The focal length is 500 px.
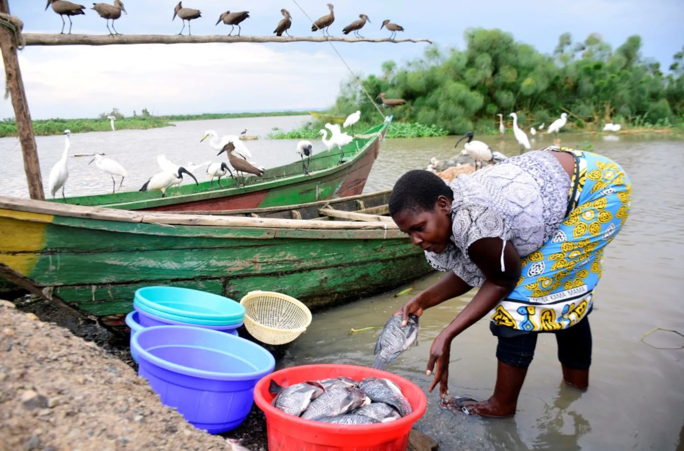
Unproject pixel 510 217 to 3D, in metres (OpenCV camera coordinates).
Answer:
(0.62, -0.03, 1.85)

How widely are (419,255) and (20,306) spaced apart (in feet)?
10.8

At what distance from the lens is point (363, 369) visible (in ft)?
6.93

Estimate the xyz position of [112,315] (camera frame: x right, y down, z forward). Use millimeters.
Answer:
(-1417, 558, 3094)

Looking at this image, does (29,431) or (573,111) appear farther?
(573,111)

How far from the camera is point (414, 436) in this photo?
2291 millimetres

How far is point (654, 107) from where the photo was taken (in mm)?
21938

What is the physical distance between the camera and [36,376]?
1589 millimetres

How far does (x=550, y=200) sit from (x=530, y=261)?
26 cm

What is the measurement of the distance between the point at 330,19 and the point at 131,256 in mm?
5493

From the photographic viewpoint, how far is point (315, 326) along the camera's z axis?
381cm

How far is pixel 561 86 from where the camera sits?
22703 mm

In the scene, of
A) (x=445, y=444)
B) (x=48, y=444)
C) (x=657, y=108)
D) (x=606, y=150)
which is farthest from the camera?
(x=657, y=108)

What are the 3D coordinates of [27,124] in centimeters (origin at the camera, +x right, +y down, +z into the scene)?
(-252, -81, 401)

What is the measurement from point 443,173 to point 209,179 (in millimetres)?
5036

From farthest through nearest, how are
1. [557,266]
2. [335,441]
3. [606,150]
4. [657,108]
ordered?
[657,108] → [606,150] → [557,266] → [335,441]

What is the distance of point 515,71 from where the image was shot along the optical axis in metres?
22.0

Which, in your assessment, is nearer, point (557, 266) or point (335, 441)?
point (335, 441)

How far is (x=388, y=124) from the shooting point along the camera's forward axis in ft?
31.3

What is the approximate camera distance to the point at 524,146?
11875mm

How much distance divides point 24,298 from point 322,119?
21890 millimetres

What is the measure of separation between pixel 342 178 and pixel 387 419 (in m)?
6.08

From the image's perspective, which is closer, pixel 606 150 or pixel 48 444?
pixel 48 444
